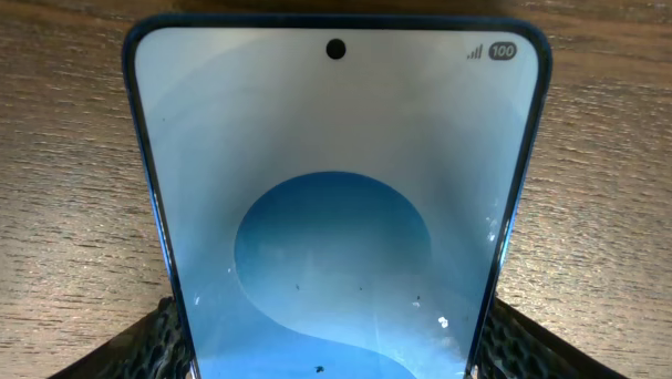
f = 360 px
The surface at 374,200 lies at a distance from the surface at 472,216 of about 0.8 in.
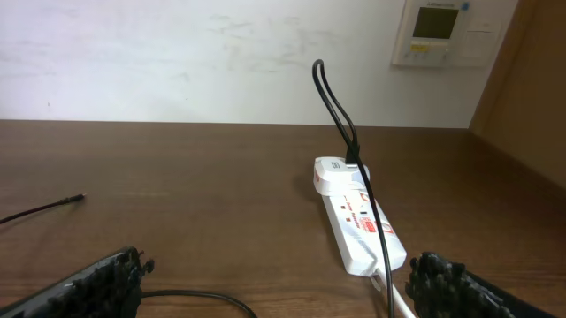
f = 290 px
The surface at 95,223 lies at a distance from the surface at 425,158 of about 21.2 in.
